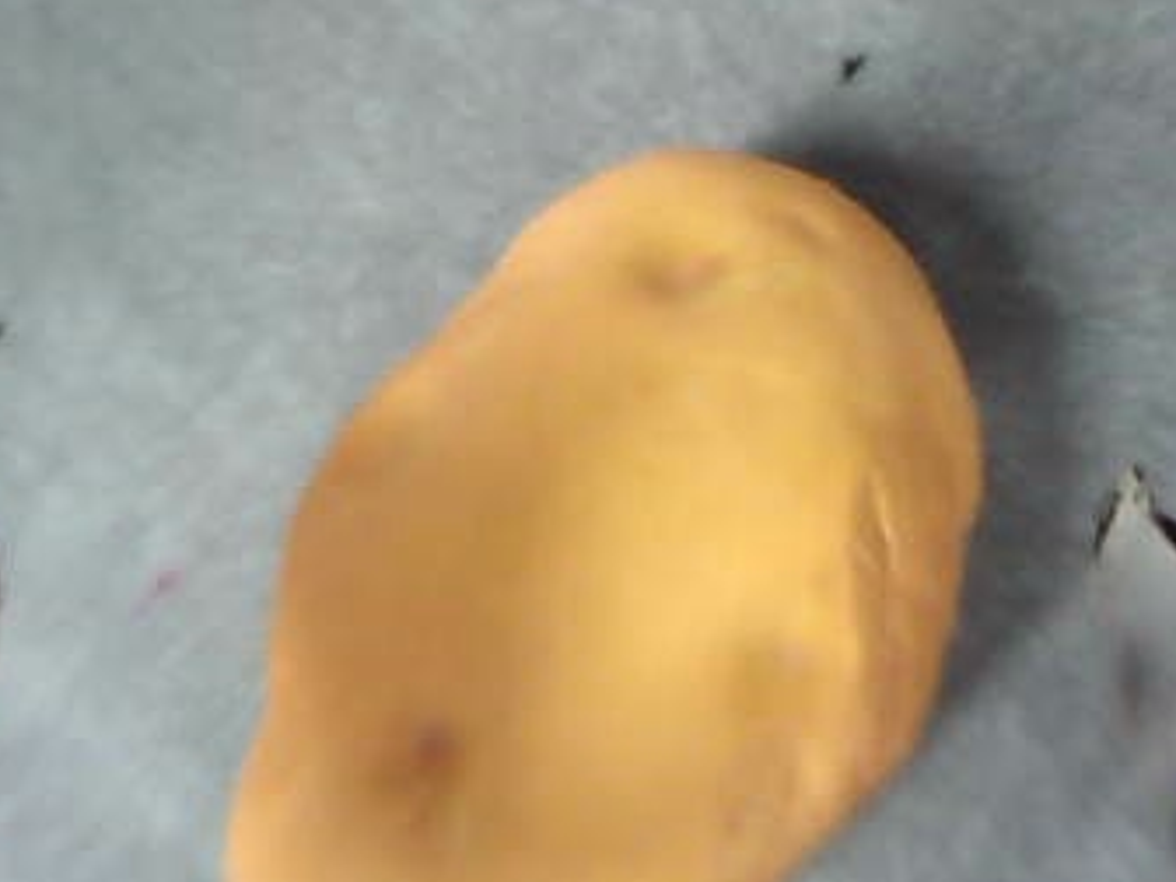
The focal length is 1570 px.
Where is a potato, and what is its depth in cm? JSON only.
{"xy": [628, 551], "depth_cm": 14.0}
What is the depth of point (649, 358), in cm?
14.5
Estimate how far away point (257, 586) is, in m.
0.204
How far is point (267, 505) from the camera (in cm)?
20.6
